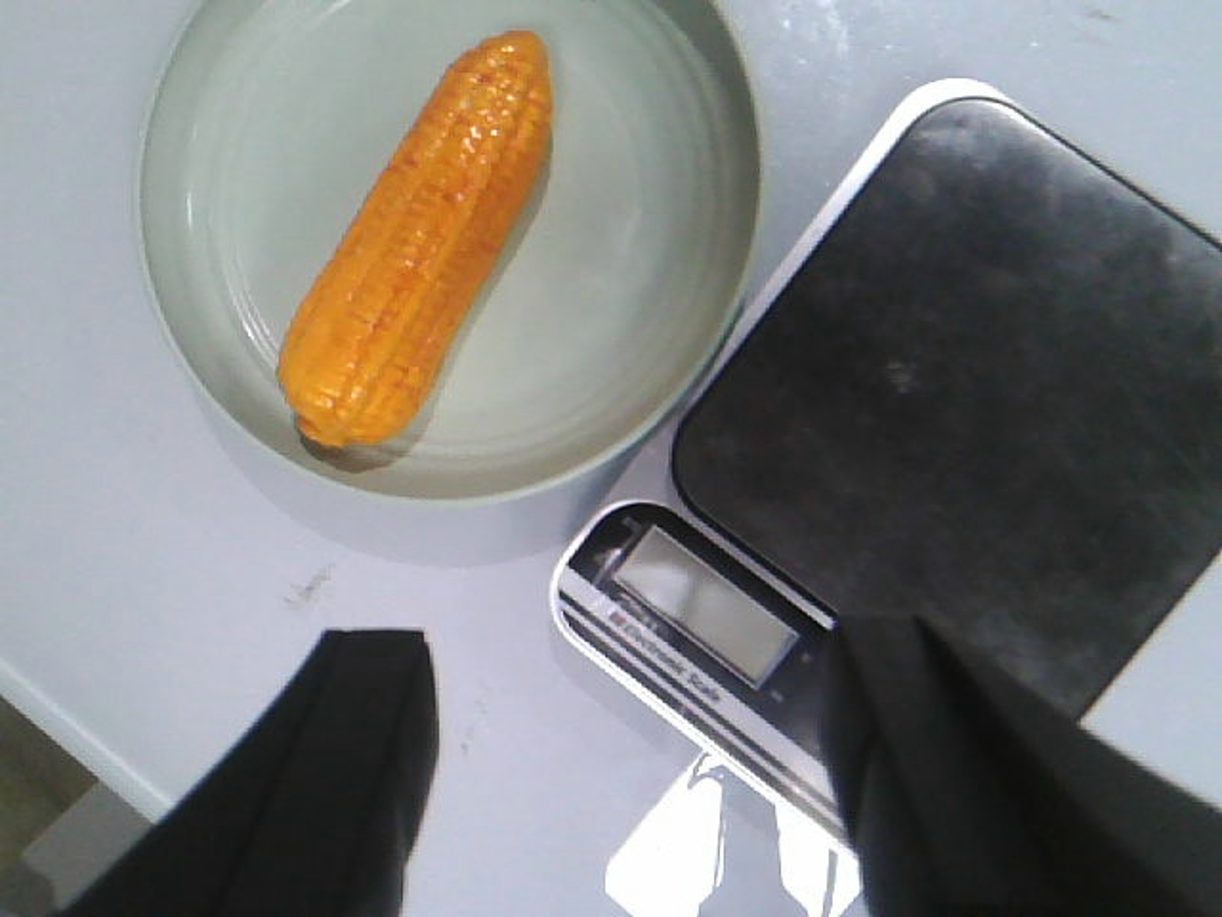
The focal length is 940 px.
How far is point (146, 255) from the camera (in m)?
0.297
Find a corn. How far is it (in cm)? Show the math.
Position in the image: (421, 241)
Edge pixels: (363, 206), (490, 272)
Apparent span = sqrt((490 - 363)**2 + (272 - 206)**2) = 143 px
Real span ~ 4.1 cm
Distance = focal length * real span / apparent span = 940 * 4.1 / 143 = 27.0 cm
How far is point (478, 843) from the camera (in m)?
0.313
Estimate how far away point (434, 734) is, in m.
0.114
